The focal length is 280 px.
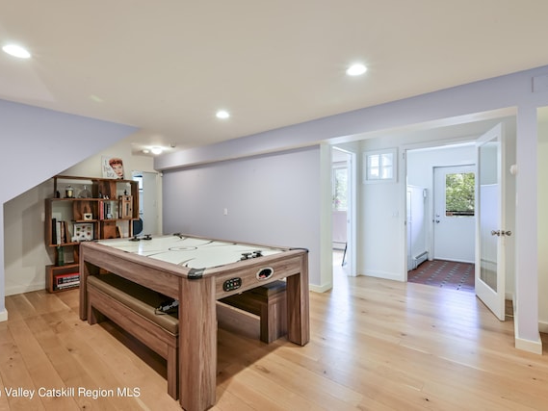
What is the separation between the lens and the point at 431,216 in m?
6.11

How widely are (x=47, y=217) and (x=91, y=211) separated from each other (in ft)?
1.71

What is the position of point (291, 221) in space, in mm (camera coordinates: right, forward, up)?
(244, 4060, -234)

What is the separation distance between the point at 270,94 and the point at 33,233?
12.2 ft

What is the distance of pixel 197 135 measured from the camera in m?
4.32

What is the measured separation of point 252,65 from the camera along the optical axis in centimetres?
221

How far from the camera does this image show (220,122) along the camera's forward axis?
3.70 metres

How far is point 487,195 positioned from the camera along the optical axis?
326 cm

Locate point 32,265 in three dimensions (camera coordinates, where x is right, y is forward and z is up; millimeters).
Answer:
(-3313, 3837, -819)

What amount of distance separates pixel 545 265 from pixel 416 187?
2949 millimetres

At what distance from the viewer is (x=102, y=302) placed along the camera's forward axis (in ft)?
8.22

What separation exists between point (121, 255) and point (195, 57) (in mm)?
1640

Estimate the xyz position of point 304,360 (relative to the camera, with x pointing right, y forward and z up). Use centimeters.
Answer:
(23, 216, -117)

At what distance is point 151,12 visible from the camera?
5.11 feet

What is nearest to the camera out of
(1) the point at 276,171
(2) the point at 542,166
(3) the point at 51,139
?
(2) the point at 542,166

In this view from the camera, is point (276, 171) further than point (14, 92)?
Yes

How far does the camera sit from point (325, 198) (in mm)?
3803

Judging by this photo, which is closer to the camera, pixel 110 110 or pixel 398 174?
pixel 110 110

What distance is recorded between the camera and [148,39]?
5.99 feet

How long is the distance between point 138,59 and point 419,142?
12.2 ft

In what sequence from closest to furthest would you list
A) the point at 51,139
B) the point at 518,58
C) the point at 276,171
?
the point at 518,58 → the point at 51,139 → the point at 276,171

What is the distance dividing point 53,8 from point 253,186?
3.22 m

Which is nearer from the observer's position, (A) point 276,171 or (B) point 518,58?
(B) point 518,58
